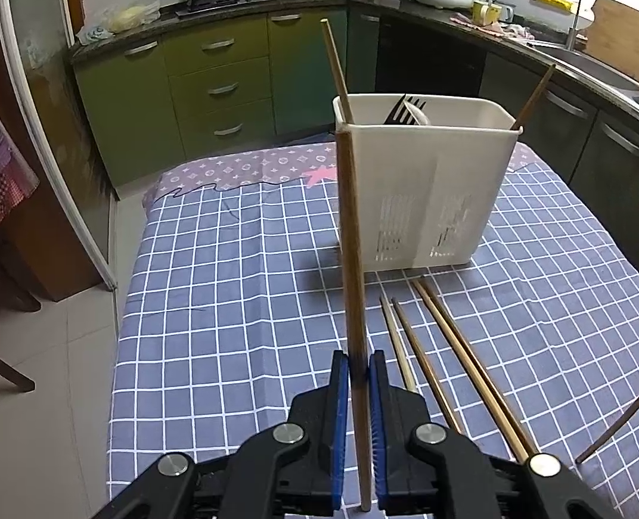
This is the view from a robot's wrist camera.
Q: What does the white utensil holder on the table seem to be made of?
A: White plastic
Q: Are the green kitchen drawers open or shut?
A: The green kitchen drawers are shut.
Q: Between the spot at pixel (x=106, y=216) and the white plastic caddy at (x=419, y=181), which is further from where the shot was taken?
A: The spot at pixel (x=106, y=216)
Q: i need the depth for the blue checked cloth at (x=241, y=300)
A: About 34 cm
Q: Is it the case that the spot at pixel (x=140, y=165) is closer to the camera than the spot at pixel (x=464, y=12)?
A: No
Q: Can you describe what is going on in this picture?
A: A black gripper holds a brown chopstick over a table with a blue checked cloth, where more chopsticks lie near a white utensil holder in a kitchen with green cabinets.
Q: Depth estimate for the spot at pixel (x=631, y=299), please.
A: About 31 cm
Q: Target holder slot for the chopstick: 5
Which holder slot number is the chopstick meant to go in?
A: The chopstick is meant to go in slot 5.
